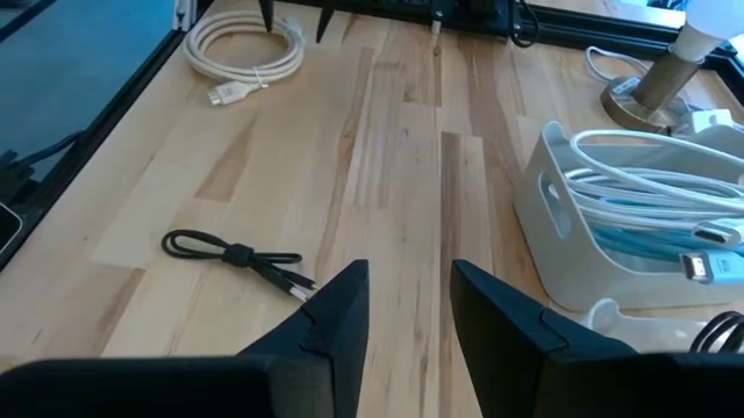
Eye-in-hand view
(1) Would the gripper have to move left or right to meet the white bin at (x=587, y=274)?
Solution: To bring the tool in line with the white bin at (x=587, y=274), nudge it right.
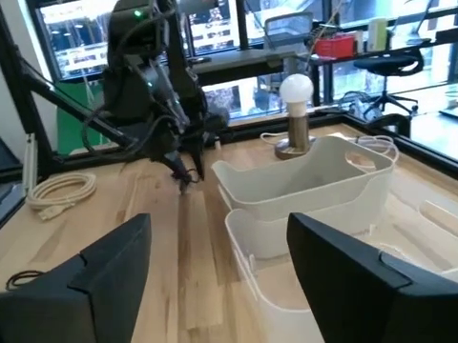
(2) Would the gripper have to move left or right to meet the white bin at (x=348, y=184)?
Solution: To bring the tool in line with the white bin at (x=348, y=184), nudge it right.
